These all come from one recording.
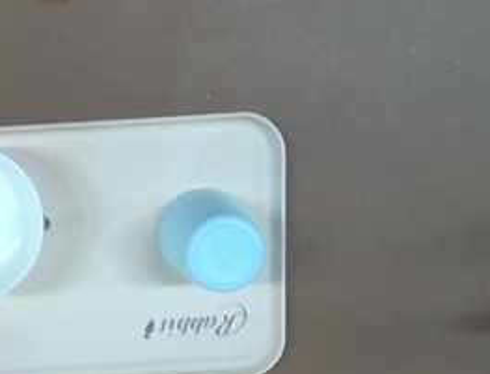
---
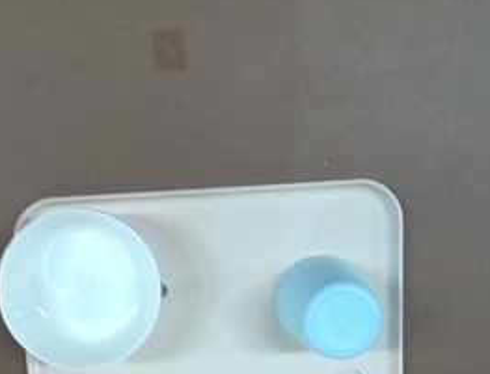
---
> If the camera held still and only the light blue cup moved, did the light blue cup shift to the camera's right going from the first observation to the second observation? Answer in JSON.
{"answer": "yes"}
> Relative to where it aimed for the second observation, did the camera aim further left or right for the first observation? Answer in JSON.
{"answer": "right"}
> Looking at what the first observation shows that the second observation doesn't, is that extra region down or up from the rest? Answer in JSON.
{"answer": "down"}
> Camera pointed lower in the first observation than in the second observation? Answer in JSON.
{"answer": "yes"}
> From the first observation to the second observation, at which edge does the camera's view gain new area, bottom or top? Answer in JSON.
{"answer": "top"}
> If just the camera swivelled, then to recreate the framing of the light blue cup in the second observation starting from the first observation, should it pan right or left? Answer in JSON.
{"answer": "left"}
